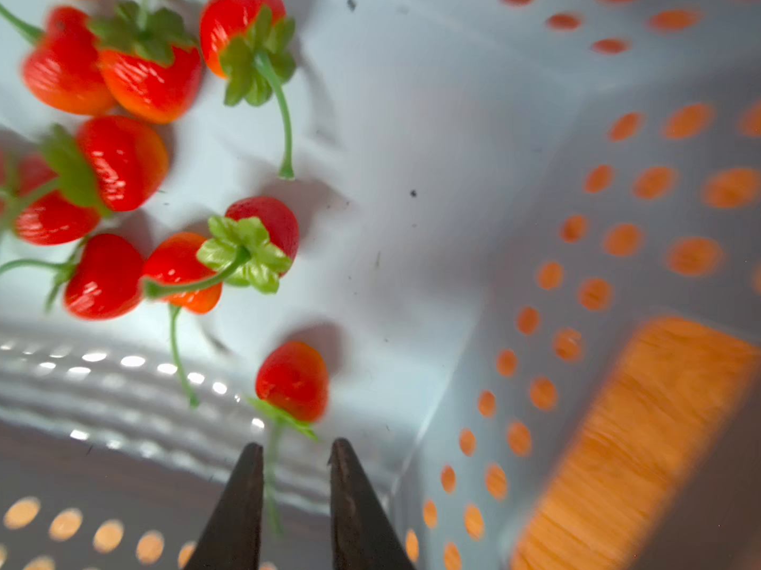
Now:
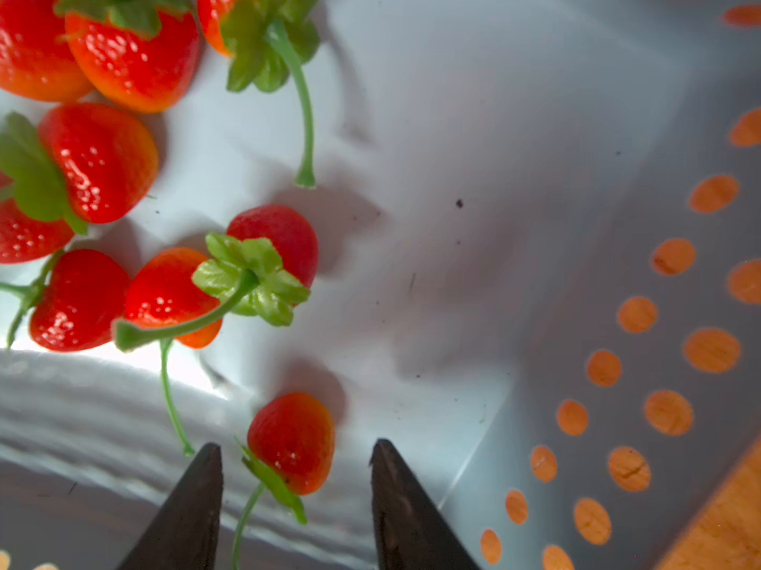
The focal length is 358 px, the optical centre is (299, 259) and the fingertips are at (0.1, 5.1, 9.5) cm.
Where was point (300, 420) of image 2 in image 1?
[302, 359]
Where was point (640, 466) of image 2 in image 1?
[550, 389]
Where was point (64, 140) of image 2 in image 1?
[97, 144]
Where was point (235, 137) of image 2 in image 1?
[229, 142]
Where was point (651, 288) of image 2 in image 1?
[559, 253]
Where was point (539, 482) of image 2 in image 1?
[483, 418]
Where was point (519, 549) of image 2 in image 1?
[469, 475]
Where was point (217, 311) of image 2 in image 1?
[218, 276]
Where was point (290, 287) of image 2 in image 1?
[277, 258]
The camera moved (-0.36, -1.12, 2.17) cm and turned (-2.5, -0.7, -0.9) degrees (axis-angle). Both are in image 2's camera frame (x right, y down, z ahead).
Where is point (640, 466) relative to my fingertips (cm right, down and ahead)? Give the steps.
Match in image 1: (550, 389)
Lens distortion: small
Corrected for the turn = (550, 389) rotated by (2.5, 0.7, 0.9) degrees = (551, 377)
Parallax in x = 551 − 640 = -89 px
Pixels from centre = 551 − 299 = 252 px
Depth = (focal length × move right − pixels from centre × move ahead) ÷ parallax = (358 × (-0.36) − 252 × 2.17) ÷ (-89) = (-128.88 − 546.84) ÷ (-89) = -675.72 ÷ (-89) = 7.6 cm
Right of the camera ≈ 7.3 cm
Down from the camera ≈ 4.1 cm
From the fingertips = (right, down, depth) − fingertips = (7.3, 4.1, 7.6) − (0.1, 5.1, 9.5) = (7.2, -1.0, -1.9) cm
Between the fingers? no
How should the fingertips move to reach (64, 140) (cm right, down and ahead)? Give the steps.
Match in image 1: (97, 144)
Lens distortion: small
Corrected for the turn = (97, 144) rotated by (2.5, 0.7, 0.9) degrees = (102, 124)
Parallax in x = 102 − 64 = 38 px
Pixels from centre = 102 − 299 = -197 px
Depth = (focal length × move right − pixels from centre × move ahead) ÷ parallax = (358 × (-0.36) − (-197) × 2.17) ÷ 38 = (-128.88 − (-427.49)) ÷ 38 = 298.61 ÷ 38 = 7.9 cm
Right of the camera ≈ -5.2 cm
Down from the camera ≈ -2.4 cm
From the fingertips = (right, down, depth) − fingertips = (-5.2, -2.4, 7.9) − (0.1, 5.1, 9.5) = (-5.3, -7.5, -1.6) cm
Between the fingers? no
